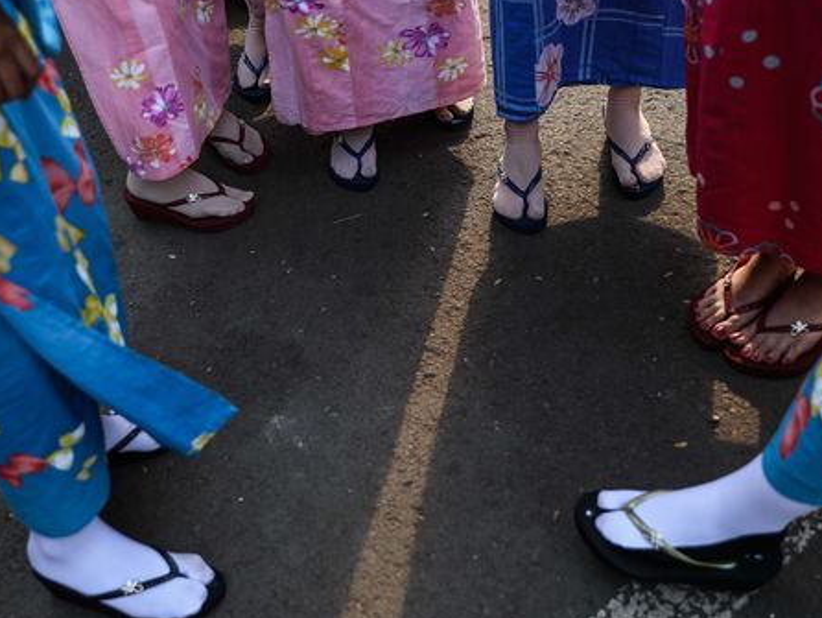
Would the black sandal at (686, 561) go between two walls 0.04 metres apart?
no
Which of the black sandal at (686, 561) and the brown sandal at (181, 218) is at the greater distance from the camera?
the brown sandal
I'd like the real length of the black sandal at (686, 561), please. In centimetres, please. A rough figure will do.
23 centimetres
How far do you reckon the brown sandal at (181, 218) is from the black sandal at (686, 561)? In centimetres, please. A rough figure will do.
94 centimetres
